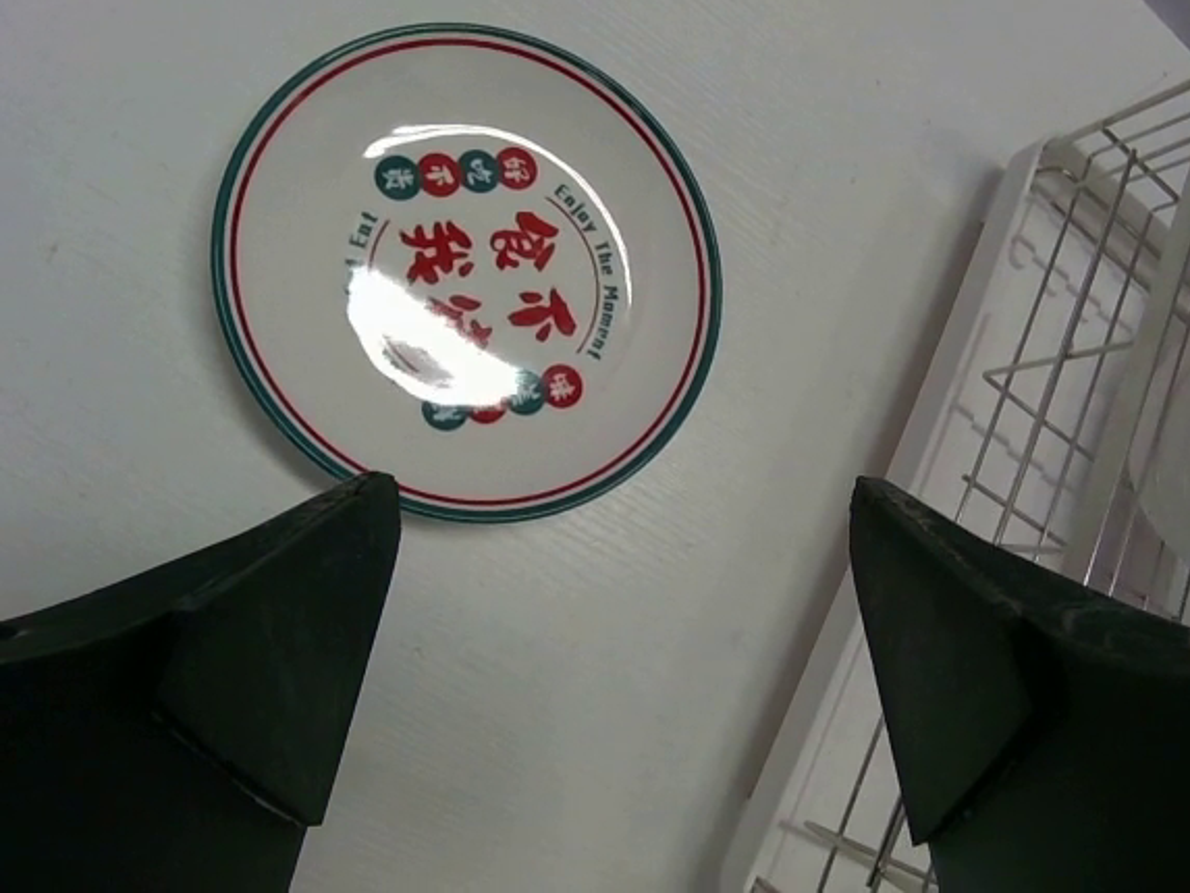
**I need to know whether the plate seen at 468,258 is too wide for fingers that open to 5 inches. Is it?
[a] Yes
[b] No**
[a] Yes

**right or left: where does the dish rack seen at 1132,223 have to go to get to the plate seen at 468,258?
[a] right
[b] left**
[b] left

